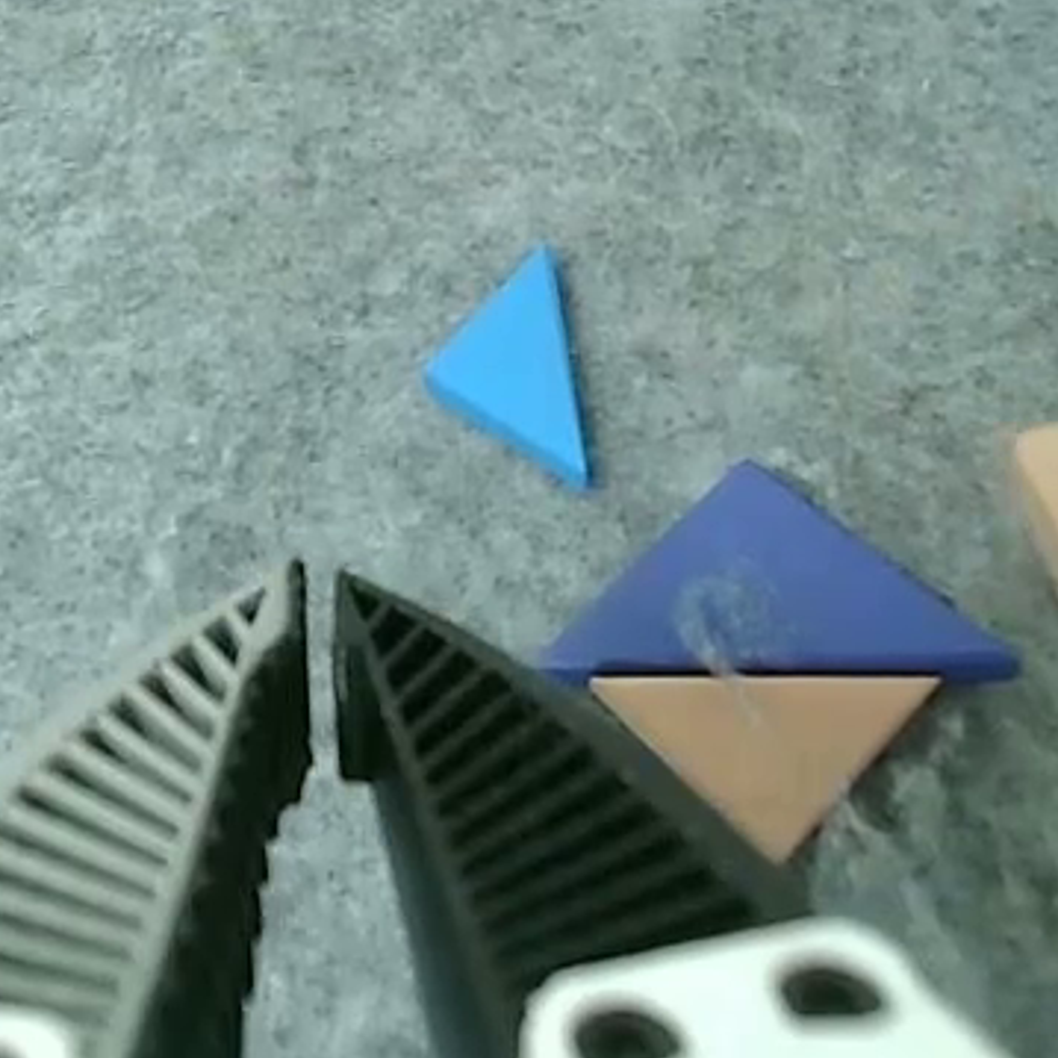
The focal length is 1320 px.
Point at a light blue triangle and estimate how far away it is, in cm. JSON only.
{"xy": [514, 375], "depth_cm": 21.8}
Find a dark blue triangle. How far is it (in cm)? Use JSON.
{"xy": [779, 593], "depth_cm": 18.8}
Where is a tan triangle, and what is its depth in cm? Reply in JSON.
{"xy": [773, 747], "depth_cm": 17.7}
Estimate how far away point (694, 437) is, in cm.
21.5
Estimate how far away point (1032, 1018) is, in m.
0.161
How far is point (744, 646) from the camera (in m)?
0.184
